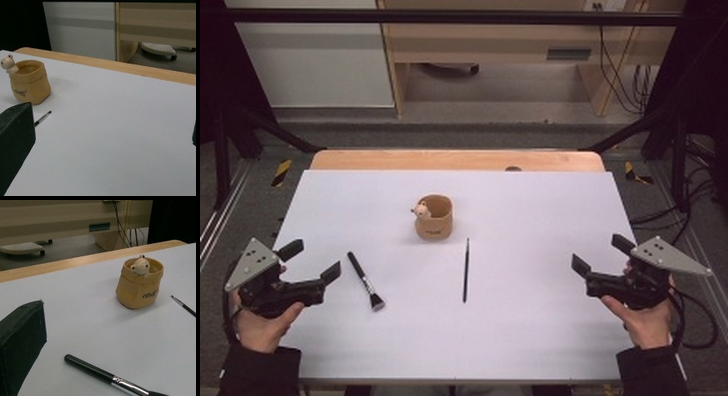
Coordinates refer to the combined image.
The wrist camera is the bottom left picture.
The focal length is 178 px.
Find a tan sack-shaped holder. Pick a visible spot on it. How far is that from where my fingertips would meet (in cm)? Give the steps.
Where the fingertips would meet: pixel (119, 309), depth ≈ 11.4 cm
Tan sack-shaped holder: pixel (140, 285), depth ≈ 31.3 cm
Forward = object depth - fingertip depth = 31.3 - 11.4 = 19.9 cm
Right of the fingertips ≈ 5.4 cm
Down from the fingertips ≈ -3.0 cm
Distance = √(forward² + right² + down²) = √(19.9² + 5.4² + (-3.0)²) = 20.8 cm
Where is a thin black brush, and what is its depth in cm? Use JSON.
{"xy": [185, 308], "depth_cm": 35.6}
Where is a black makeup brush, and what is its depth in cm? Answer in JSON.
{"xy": [110, 376], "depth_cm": 22.5}
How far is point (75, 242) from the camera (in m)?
2.296
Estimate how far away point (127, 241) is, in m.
1.868
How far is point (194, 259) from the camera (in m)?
0.552
